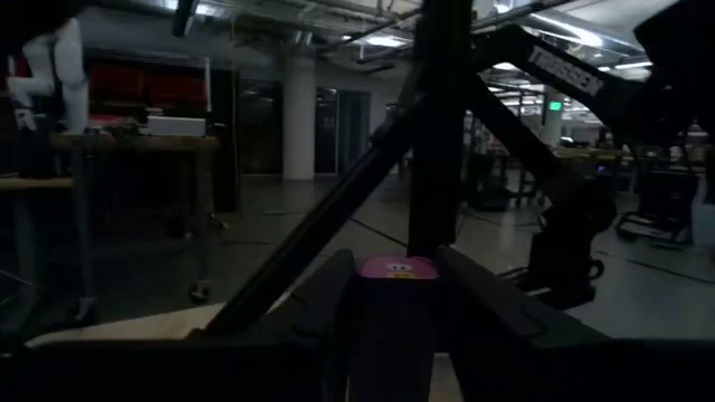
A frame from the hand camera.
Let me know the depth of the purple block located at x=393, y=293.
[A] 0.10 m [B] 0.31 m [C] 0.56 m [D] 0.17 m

[A] 0.10 m

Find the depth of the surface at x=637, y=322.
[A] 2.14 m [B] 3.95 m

[A] 2.14 m

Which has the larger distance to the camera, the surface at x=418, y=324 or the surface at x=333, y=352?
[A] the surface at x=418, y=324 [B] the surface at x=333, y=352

[A] the surface at x=418, y=324

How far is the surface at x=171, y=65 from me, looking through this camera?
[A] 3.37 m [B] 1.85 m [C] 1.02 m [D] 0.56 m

[A] 3.37 m

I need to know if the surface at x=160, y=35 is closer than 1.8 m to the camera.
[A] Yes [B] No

[B] No

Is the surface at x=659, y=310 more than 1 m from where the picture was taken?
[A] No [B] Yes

[B] Yes

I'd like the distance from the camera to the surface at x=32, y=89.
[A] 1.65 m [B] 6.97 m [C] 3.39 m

[A] 1.65 m

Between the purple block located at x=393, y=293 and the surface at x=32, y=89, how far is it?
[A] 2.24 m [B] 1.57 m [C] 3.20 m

[A] 2.24 m

